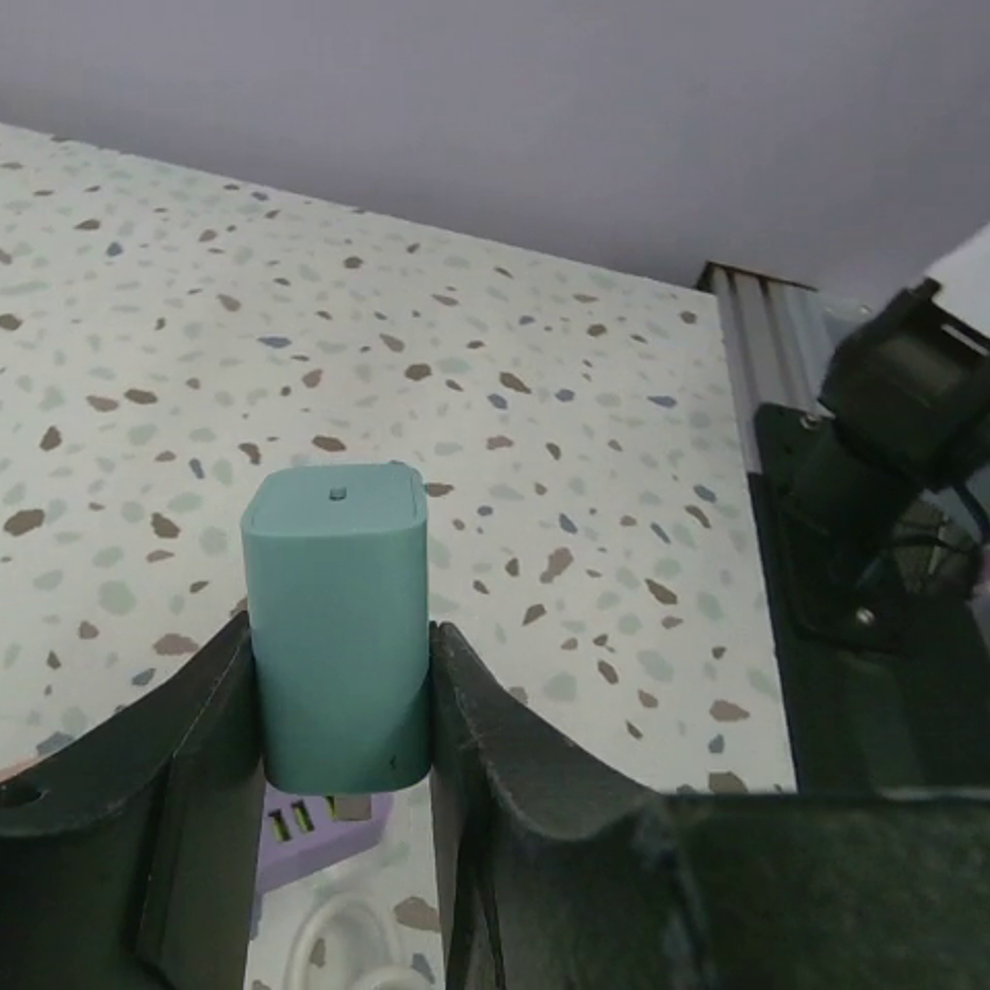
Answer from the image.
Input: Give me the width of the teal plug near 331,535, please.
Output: Just about 2.6 centimeters.
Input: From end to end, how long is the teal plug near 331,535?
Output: About 5.2 centimeters, I think.
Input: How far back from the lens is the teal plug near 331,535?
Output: About 11.1 centimeters from the camera.
